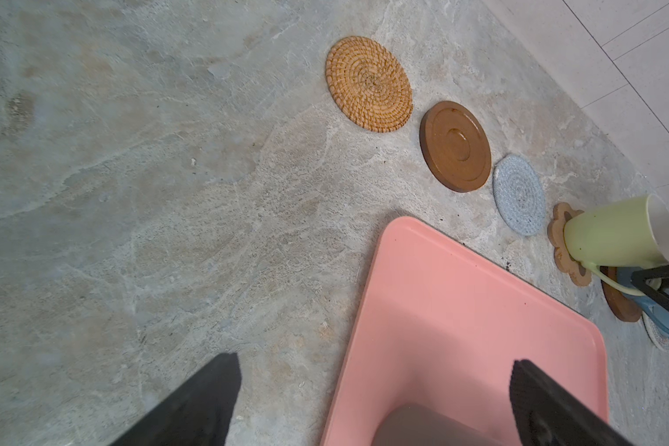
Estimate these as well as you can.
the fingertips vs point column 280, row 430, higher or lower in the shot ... higher
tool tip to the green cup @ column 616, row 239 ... 42.9 cm
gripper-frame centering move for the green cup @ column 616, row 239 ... right by 31.9 cm; down by 12.8 cm
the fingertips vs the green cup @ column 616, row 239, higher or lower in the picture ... lower
